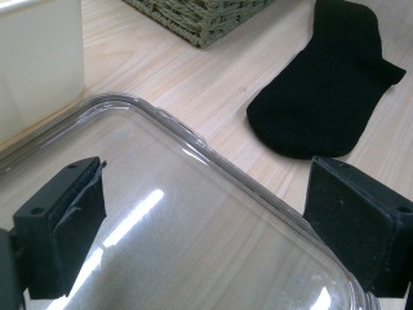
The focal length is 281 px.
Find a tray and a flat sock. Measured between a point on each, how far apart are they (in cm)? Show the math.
Tray: at (208, 149), depth: about 18.1 cm
Flat sock: at (330, 90), depth: about 23.1 cm
Gap in the image plane: about 11.8 cm
Depth gap = 23.1 - 18.1 = 5.0 cm
Distance = sqrt(gap in the image plane^2 + depth gap^2) = sqrt(11.8^2 + 5.0^2) = 12.8 cm
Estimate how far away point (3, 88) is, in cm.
13.2
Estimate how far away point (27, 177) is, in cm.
15.1
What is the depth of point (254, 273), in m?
0.14
